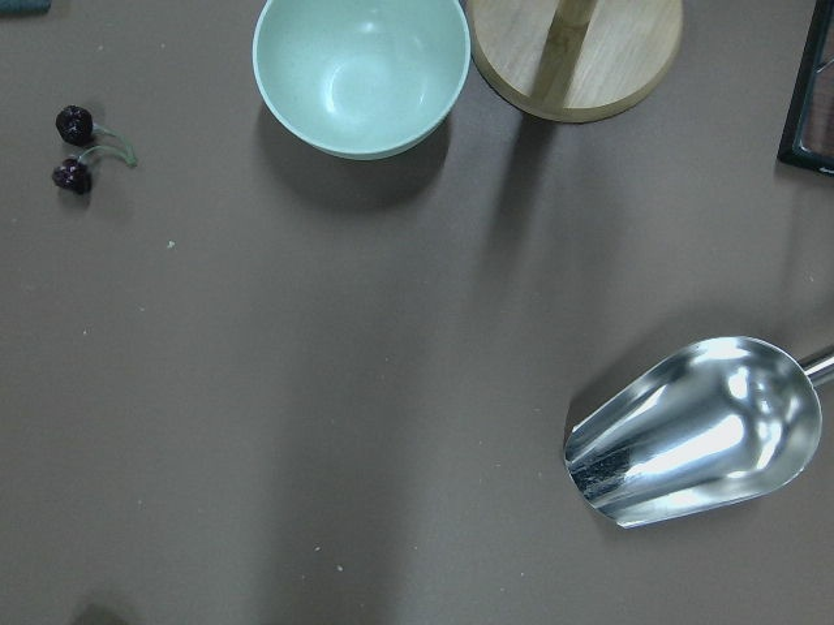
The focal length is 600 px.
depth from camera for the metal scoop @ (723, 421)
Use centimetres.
37.5 cm
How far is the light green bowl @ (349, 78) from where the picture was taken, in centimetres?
41.7 cm
